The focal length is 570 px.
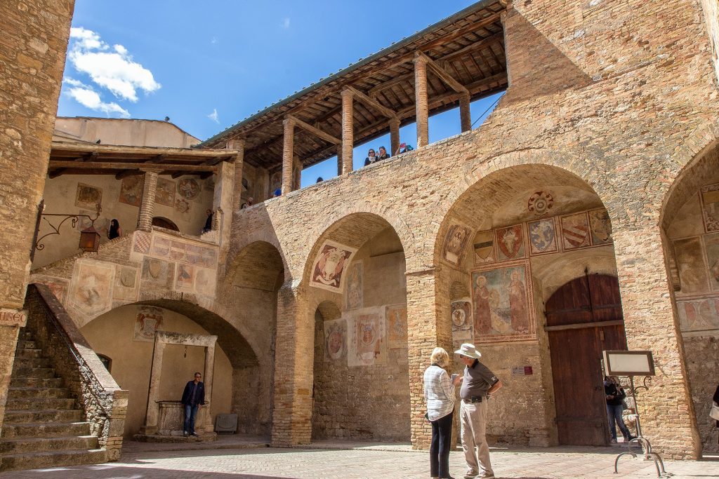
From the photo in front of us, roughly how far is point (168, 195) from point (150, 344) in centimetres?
425

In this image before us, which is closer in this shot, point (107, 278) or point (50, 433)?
point (50, 433)

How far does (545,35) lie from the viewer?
10688 millimetres

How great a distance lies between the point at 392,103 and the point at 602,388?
8614 mm

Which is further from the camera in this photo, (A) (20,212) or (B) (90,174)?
(B) (90,174)

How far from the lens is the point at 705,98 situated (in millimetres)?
8492

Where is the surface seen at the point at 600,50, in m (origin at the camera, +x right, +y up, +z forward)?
(4.16, 3.26, 9.86)

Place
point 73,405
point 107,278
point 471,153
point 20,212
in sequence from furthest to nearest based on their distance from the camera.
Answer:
point 107,278 > point 471,153 > point 73,405 > point 20,212

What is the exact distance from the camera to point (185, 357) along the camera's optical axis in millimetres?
15445

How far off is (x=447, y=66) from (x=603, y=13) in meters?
4.17

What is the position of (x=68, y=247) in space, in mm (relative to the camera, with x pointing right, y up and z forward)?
(-7283, -193, 14305)

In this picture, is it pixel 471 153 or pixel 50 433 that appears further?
pixel 471 153

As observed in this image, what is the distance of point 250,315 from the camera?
1534 cm

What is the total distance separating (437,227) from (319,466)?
16.3 feet

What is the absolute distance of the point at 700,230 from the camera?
10125 mm

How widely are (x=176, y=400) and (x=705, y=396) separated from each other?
473 inches

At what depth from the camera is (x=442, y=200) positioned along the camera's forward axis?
10930mm

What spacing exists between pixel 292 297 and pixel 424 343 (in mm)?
3764

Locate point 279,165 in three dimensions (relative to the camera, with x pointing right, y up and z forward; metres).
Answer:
(-2.52, 2.33, 18.09)

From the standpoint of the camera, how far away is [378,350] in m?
13.4

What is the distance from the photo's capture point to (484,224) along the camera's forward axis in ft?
41.3

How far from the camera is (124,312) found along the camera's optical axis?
47.5 ft

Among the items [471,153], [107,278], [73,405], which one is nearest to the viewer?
[73,405]
